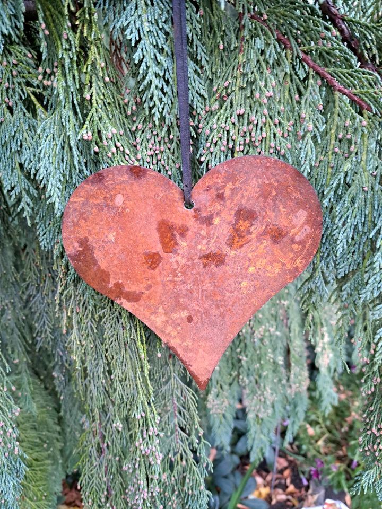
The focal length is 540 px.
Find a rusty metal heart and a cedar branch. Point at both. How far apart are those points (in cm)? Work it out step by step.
Rusty metal heart: at (193, 247), depth ≈ 26.5 cm
Cedar branch: at (315, 67), depth ≈ 26.9 cm
Difference across the image ≈ 10.9 cm
Depth difference = 26.9 - 26.5 = 0.4 cm
Total distance = √(difference across the image² + depth difference²) = √(10.9² + 0.4²) = 10.9 cm
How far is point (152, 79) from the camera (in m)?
0.262
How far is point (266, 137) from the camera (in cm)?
27.2
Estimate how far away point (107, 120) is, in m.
0.263
